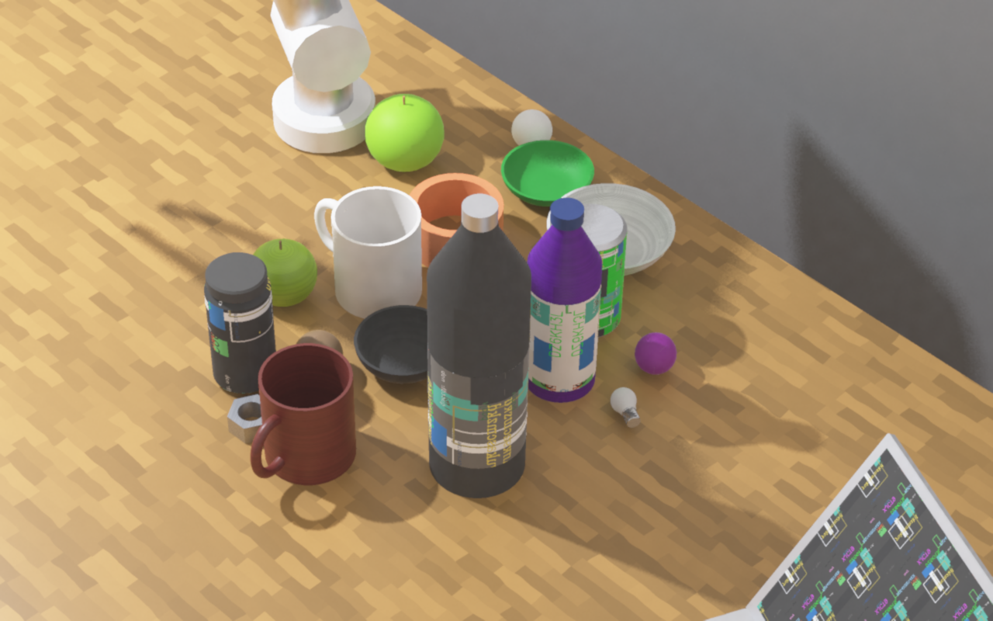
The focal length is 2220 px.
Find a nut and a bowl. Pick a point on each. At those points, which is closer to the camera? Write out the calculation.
Nut: at (243, 412), depth ≈ 205.4 cm
Bowl: at (545, 171), depth ≈ 231.4 cm
Compare the depths: 205.4 < 231.4
Answer: nut
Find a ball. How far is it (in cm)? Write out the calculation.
Location: (655, 353)
Opposite edges: (634, 353), (676, 353)
Apparent size = 676 − 634 = 42 px
True size ≈ 3.9 cm
Distance = focal length × true size / apparent size = 2220 × 3.9 / 42 = 206.1 cm
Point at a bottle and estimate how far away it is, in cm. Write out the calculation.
Location: (478, 356)
Opposite edges: (427, 346), (528, 346)
Apparent size = 528 − 427 = 101 px
True size ≈ 8.6 cm
Distance = focal length × true size / apparent size = 2220 × 8.6 / 101 = 189.0 cm
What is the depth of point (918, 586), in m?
1.746
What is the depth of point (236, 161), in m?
2.325
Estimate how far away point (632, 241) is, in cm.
223.7
